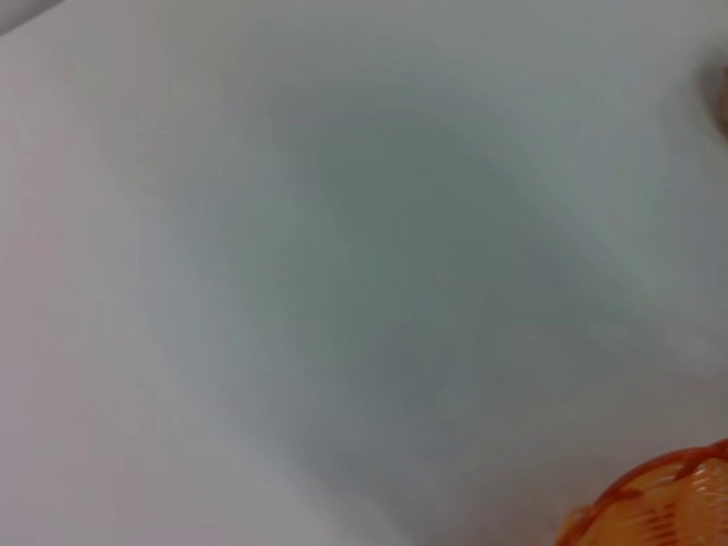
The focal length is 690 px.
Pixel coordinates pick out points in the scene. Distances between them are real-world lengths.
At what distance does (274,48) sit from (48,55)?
0.313 feet

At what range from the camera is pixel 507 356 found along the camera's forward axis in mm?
266

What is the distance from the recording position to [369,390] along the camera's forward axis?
253mm

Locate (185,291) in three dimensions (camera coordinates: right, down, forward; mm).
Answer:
(-64, 6, 260)

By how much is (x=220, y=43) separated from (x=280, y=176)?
0.239ft

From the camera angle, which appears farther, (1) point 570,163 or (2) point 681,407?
(1) point 570,163

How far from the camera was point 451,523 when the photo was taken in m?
0.237

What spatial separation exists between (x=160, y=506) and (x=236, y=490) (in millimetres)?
24

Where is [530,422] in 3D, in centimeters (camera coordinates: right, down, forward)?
(6.4, 5.4, 25.6)

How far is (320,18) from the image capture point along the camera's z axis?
32.3 centimetres

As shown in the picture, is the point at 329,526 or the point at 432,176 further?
the point at 432,176

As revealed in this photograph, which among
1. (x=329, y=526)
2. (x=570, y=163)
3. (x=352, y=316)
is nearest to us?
(x=329, y=526)

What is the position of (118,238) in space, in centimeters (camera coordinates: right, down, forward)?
(-9.0, -1.4, 26.5)

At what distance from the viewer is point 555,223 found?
29.4cm

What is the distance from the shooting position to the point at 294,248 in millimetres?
273

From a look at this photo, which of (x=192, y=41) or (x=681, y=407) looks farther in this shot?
(x=192, y=41)

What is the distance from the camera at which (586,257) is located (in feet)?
0.947

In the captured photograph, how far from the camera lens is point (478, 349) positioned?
0.265 m

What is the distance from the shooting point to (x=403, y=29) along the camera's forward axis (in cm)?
32.8

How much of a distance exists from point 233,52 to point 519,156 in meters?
0.134

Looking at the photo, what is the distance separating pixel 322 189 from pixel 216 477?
120 millimetres

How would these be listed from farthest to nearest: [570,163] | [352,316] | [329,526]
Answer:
[570,163], [352,316], [329,526]

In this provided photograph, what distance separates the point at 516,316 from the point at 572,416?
0.140ft
